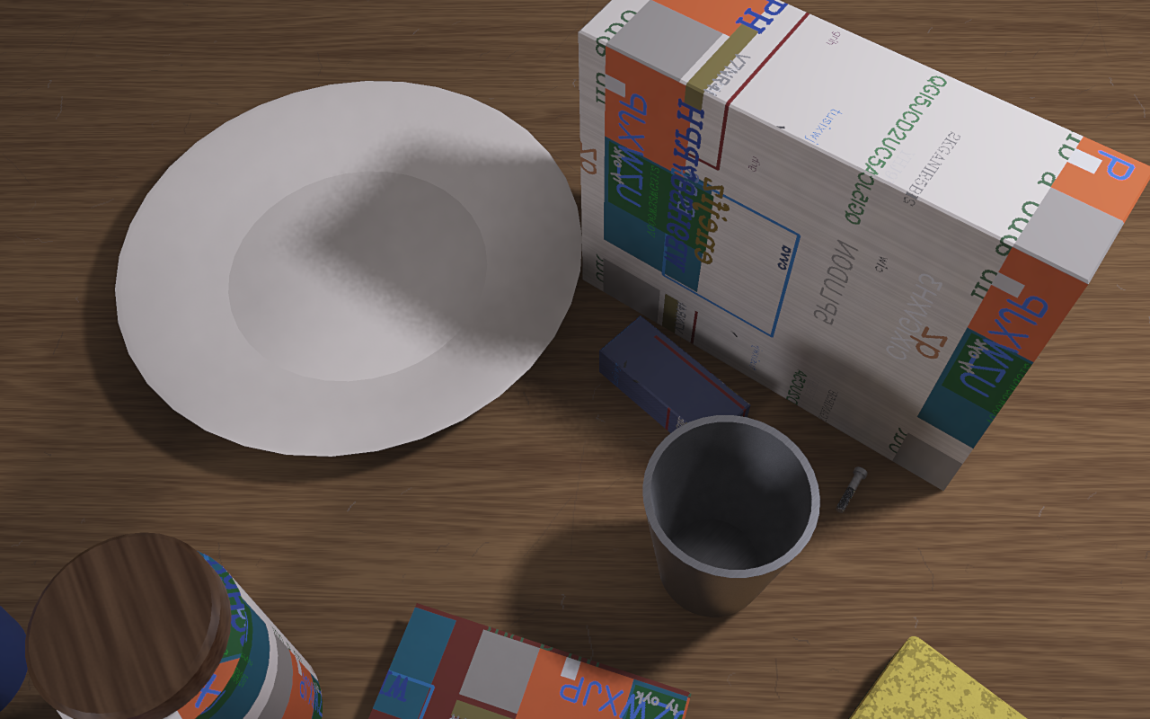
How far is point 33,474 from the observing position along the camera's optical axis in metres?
0.489

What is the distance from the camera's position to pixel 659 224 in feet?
1.510

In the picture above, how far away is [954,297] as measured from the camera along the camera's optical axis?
0.379 metres

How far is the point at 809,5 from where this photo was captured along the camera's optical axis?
645 millimetres

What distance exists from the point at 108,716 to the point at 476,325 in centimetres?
26.4

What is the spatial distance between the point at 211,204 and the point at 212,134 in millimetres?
42

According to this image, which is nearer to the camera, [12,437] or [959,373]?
[959,373]

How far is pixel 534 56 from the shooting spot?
627mm

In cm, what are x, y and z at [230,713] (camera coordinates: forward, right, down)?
(33.5, -11.1, 11.4)

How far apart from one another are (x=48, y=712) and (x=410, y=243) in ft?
0.895

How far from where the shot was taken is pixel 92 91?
2.028 ft

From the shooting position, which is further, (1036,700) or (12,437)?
(12,437)

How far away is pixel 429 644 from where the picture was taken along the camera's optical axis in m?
0.430

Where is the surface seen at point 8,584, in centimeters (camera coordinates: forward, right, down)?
(46.1, -25.1, 10.0)

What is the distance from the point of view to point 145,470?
48.9 centimetres

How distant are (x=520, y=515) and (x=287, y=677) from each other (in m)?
0.133

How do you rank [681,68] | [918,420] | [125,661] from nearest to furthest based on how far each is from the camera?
1. [125,661]
2. [681,68]
3. [918,420]
